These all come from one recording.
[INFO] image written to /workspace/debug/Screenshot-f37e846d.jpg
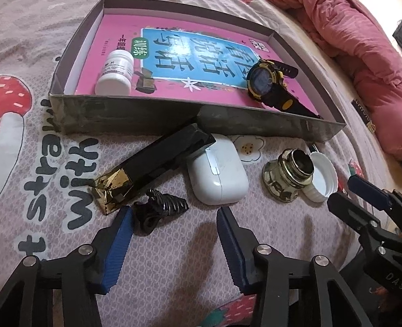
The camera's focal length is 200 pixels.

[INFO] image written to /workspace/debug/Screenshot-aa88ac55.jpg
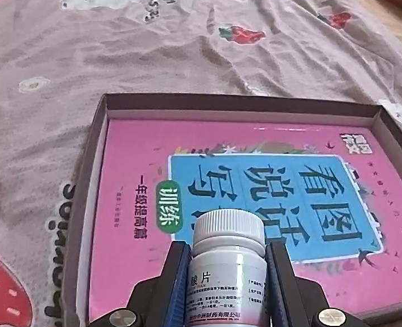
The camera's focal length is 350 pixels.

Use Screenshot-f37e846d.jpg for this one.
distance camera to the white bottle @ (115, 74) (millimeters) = 121
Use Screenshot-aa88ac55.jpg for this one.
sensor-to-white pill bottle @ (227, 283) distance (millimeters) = 98
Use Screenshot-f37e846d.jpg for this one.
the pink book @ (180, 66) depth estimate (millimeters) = 190
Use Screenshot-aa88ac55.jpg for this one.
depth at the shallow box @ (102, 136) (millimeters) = 304
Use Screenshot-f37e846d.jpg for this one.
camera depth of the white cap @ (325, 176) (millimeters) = 194
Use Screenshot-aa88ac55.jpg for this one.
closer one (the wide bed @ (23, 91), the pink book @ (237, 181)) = pink book
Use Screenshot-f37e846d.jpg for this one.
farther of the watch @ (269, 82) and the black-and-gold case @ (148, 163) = watch
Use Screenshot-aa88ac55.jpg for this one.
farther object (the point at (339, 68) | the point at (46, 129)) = point at (339, 68)
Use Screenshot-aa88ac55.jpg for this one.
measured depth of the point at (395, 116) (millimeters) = 410
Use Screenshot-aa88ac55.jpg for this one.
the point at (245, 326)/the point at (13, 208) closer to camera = point at (245, 326)
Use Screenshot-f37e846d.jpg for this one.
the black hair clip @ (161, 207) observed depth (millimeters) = 112
